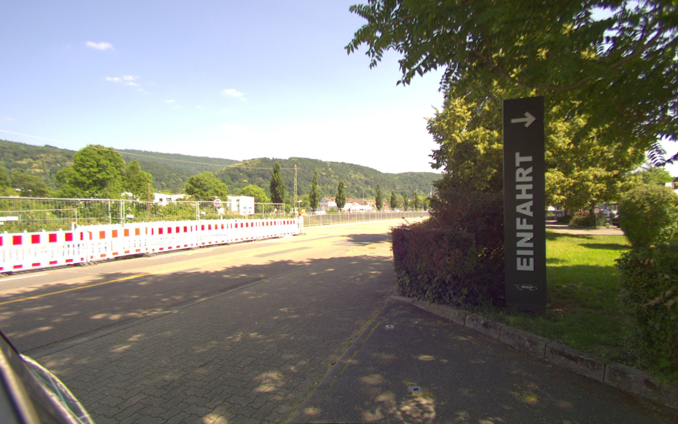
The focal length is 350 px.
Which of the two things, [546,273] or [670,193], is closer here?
[546,273]

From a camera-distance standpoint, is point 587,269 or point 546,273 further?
point 587,269

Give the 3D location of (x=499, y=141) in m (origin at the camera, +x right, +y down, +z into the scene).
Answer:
(6.74, -2.72, 14.30)

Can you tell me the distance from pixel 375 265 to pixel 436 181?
354 inches

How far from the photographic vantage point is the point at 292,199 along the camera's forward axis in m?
59.9

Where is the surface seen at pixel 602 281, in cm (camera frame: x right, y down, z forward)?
(487, 124, 640)

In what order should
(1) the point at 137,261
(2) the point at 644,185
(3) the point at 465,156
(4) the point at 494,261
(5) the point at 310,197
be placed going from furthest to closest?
(5) the point at 310,197
(3) the point at 465,156
(2) the point at 644,185
(1) the point at 137,261
(4) the point at 494,261

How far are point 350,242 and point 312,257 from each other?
566 centimetres

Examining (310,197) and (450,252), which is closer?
(450,252)

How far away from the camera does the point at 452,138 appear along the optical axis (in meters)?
15.1

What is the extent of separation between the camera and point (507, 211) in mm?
5215

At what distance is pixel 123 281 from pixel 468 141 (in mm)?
14486

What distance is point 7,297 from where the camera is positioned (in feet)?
21.6

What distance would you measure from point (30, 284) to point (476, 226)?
30.1ft

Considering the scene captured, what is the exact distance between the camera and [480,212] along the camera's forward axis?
5.36 m

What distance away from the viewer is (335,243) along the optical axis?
56.6ft

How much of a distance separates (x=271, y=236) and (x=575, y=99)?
57.3 ft

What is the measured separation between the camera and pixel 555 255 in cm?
478

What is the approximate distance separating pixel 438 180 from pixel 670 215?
27.6 feet

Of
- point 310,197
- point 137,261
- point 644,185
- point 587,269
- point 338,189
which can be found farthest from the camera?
point 338,189

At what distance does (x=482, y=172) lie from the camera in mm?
14798

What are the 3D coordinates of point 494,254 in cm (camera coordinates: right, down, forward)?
(230, 61, 505)

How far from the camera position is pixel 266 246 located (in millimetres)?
15576
